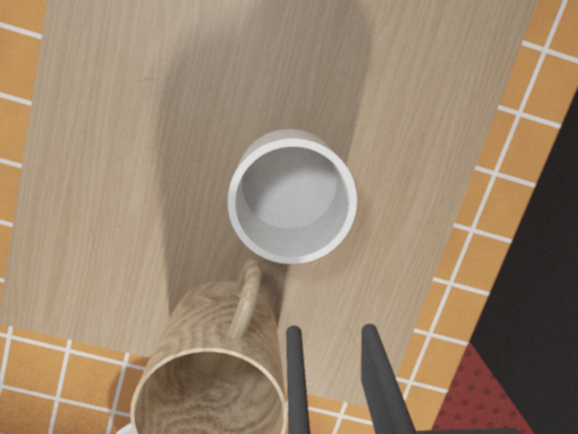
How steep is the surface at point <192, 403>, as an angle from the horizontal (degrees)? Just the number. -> 87
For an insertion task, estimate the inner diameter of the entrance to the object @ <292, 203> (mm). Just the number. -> 71
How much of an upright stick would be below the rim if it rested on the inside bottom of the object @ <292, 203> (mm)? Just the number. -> 57
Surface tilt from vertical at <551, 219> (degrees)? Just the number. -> 0
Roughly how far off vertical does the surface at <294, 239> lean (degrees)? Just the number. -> 2
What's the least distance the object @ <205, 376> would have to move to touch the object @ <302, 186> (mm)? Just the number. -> 6
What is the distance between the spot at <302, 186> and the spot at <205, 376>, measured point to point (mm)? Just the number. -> 169
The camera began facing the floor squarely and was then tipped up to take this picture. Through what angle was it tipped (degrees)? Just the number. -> 16
